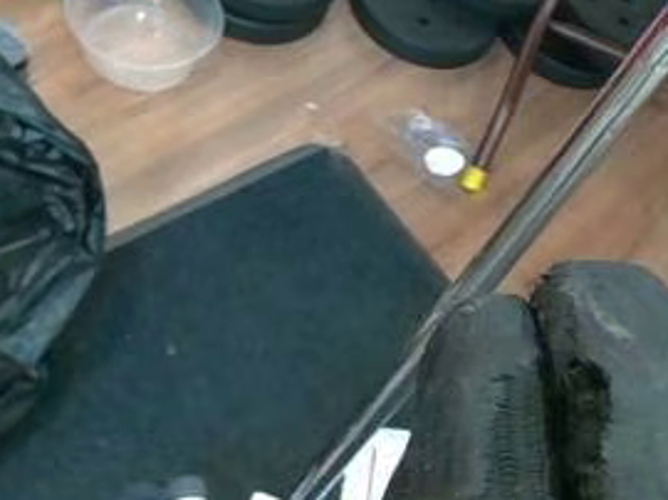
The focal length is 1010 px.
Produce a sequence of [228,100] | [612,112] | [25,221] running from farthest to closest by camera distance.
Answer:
[228,100] → [25,221] → [612,112]

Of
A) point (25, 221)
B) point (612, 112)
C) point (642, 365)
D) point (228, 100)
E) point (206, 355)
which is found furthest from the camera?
point (228, 100)

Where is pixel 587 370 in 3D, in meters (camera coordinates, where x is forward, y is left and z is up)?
(0.076, -0.020, -0.009)

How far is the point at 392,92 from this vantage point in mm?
1165

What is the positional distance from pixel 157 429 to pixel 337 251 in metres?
0.252

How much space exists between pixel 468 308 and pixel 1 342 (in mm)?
710

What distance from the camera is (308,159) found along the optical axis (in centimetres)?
107.3

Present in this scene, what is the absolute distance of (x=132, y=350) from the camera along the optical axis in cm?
92.0

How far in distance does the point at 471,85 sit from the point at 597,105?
82.0 centimetres

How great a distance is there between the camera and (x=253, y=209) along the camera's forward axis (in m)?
1.027

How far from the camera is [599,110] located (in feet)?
1.313

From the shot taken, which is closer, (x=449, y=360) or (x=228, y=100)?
(x=449, y=360)

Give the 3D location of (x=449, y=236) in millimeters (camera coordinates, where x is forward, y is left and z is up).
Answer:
(1078, -127, 15)

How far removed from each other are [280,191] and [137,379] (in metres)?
0.247

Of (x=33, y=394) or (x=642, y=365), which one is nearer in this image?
(x=642, y=365)

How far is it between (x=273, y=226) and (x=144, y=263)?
13.1 centimetres

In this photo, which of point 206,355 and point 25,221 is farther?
point 206,355

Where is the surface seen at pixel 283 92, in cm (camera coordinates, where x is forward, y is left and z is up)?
(112.4, 5.3, 17.6)

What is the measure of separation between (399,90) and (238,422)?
45.5 centimetres

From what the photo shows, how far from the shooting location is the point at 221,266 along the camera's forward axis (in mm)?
986

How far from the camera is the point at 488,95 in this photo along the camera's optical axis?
120.3 cm

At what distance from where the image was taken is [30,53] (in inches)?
42.10

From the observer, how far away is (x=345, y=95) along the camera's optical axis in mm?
1144
